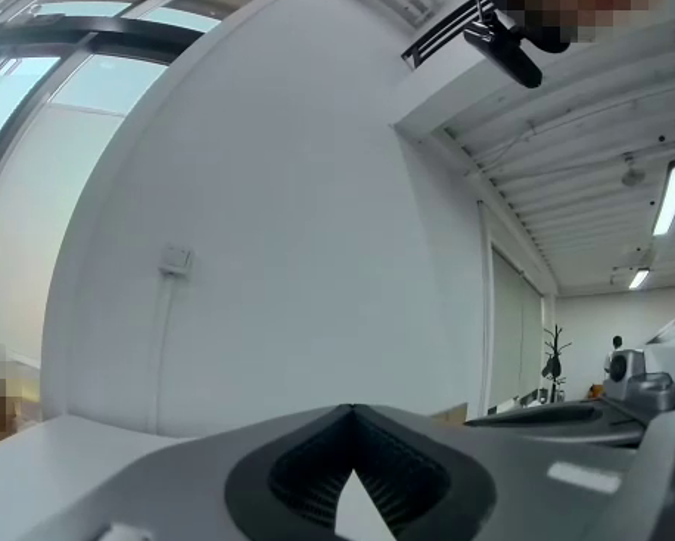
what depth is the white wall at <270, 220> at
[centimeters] 77.1 centimeters from the camera.
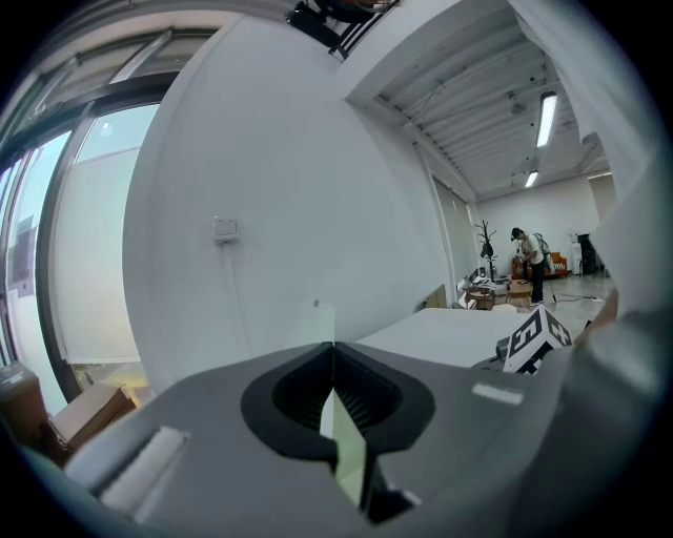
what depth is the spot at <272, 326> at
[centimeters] 53.3 centimeters from the camera.
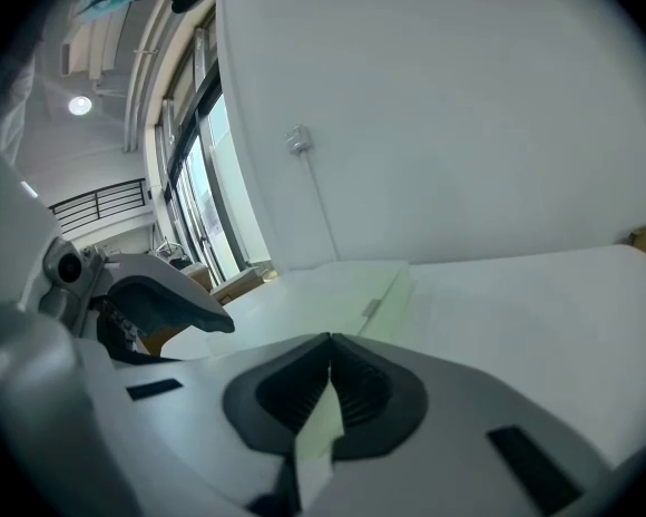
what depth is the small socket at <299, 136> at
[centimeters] 50.7 centimeters from the camera.
